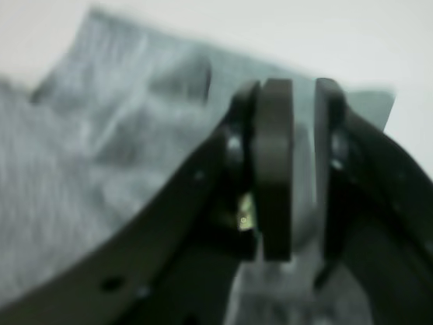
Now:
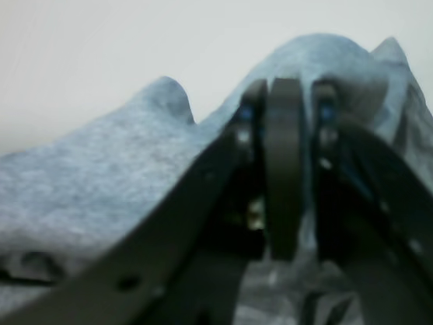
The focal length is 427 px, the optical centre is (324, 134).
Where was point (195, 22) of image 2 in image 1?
hidden
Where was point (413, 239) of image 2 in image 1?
on the gripper
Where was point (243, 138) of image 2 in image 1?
on the gripper
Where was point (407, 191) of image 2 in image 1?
on the gripper
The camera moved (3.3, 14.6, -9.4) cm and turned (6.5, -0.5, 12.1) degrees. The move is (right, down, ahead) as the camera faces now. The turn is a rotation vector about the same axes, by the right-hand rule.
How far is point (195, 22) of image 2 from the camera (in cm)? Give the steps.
Same point in image 1: hidden, so can't triangulate
Depth by eye ≈ 28.4 cm
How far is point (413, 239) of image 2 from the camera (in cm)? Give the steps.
Same point in image 1: it moves with the camera, so can't triangulate
Depth by eye ≈ 6.5 cm
